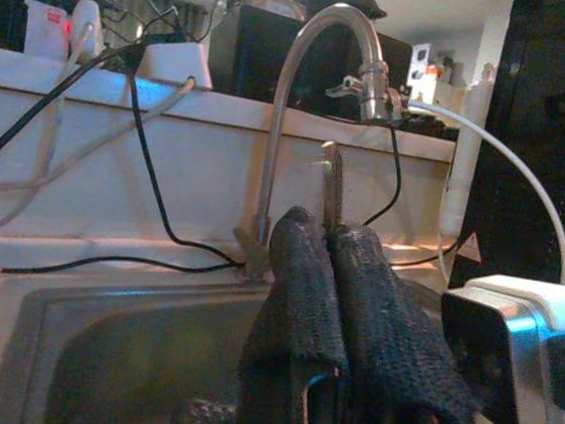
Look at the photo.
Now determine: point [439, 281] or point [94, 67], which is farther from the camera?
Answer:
Point [439, 281]
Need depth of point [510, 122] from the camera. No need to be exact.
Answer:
Around 552 millimeters
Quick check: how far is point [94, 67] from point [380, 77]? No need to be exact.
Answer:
Around 305 millimeters
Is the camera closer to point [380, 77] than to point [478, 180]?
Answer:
Yes
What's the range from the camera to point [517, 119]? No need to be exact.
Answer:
Around 544 millimeters
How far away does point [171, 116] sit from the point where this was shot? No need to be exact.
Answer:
Around 493 millimeters
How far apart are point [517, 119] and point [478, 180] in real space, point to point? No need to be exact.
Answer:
Around 97 millimeters
